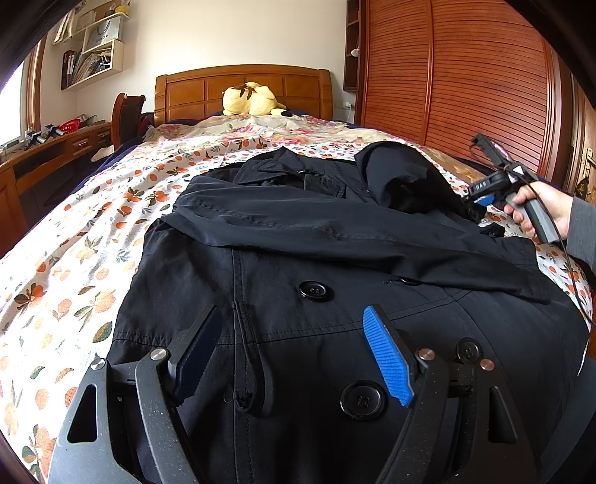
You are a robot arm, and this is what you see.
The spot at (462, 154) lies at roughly 0.745m from the camera.
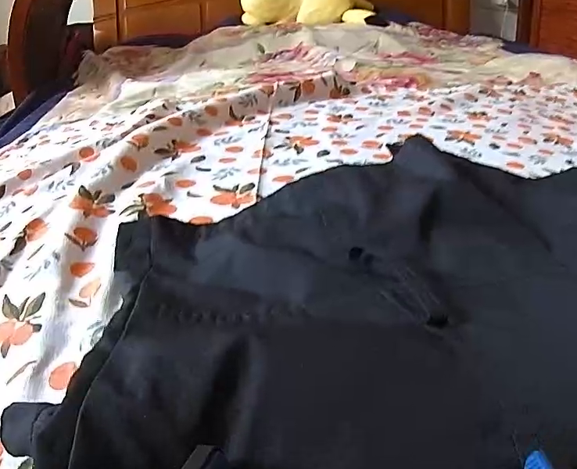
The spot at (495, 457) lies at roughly 0.118m from the camera.
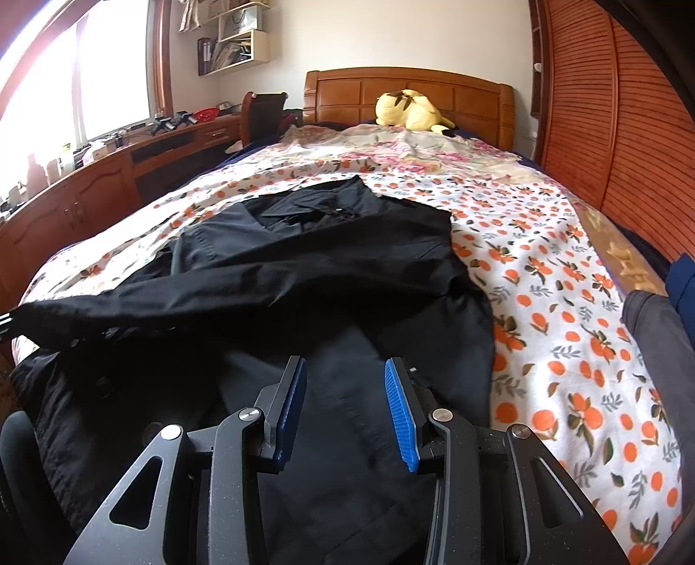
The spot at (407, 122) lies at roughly 1.232m from the camera.
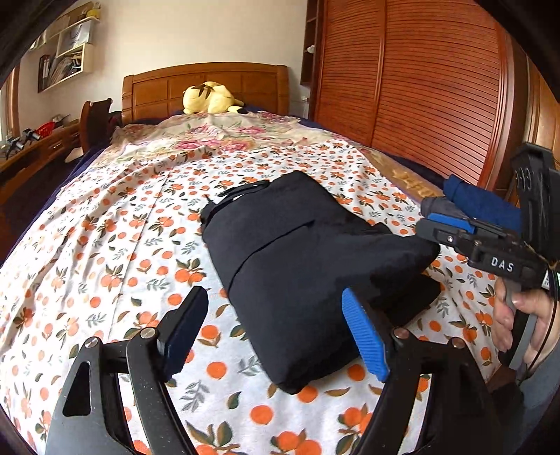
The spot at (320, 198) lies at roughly 0.273m from the camera.
